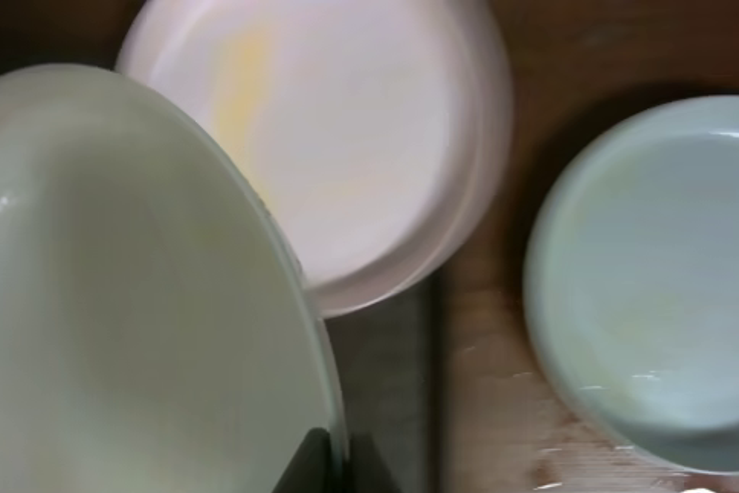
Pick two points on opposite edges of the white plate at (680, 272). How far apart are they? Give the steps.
True size ≈ 18.8 cm
Edges: (678, 103), (678, 463)
Apparent size = 463 - 103 = 360 px
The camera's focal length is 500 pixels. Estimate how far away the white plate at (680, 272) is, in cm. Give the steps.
Depth = focal length × true size / apparent size = 500 × 18.8 / 360 = 26.1 cm
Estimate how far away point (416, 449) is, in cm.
27.0
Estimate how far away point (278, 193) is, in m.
0.277
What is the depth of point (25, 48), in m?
0.291
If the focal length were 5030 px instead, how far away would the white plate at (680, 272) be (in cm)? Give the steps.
Depth = focal length × true size / apparent size = 5030 × 18.8 / 360 = 262.7 cm
